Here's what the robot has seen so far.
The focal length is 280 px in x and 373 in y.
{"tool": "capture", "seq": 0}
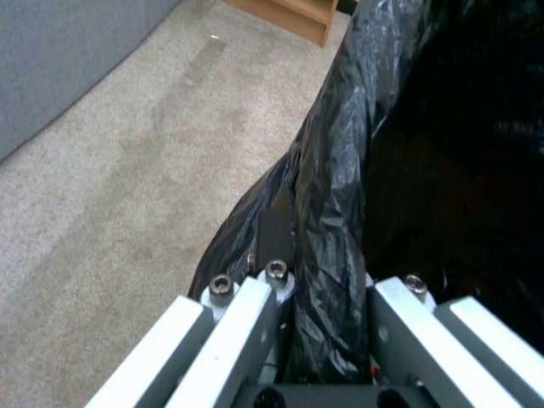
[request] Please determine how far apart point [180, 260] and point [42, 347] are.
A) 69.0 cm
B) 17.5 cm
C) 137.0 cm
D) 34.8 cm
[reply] B
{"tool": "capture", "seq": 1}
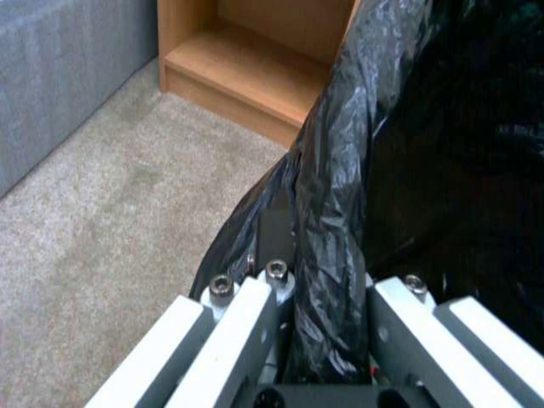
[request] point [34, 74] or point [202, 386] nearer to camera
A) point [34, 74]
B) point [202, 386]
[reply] B
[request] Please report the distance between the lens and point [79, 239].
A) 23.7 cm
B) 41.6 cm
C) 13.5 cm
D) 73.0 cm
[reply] B
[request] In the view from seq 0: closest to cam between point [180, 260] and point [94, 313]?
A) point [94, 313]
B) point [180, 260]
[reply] A
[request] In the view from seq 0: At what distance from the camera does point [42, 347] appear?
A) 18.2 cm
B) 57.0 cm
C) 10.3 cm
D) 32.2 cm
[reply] D
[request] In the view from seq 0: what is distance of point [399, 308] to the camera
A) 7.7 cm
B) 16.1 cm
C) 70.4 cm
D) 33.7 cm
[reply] A
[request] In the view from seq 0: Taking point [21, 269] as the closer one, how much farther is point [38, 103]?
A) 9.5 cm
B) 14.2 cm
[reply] A
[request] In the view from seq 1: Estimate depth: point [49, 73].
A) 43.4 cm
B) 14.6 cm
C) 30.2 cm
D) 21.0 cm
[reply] A
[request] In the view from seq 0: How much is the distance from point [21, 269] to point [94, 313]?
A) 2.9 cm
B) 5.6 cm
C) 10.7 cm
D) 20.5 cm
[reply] C
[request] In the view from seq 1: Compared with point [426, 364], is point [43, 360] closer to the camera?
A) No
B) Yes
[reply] A
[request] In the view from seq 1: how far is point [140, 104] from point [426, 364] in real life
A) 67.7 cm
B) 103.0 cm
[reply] A
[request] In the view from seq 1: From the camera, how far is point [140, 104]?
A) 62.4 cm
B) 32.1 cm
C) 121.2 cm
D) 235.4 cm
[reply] A
